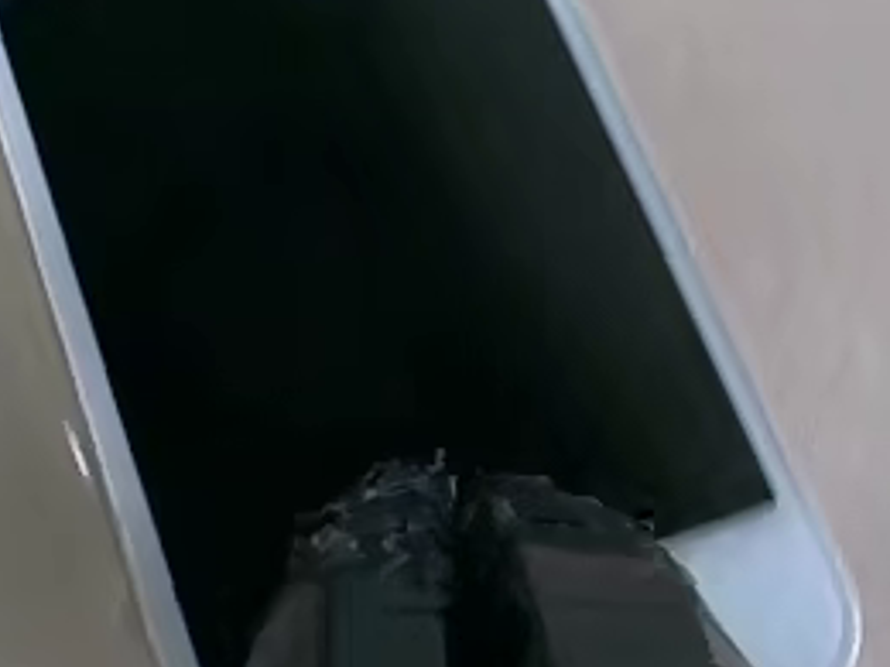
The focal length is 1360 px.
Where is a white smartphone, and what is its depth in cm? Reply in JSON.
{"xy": [350, 224], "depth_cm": 12.8}
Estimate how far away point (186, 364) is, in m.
0.123
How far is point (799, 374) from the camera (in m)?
0.130
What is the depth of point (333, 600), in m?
0.076
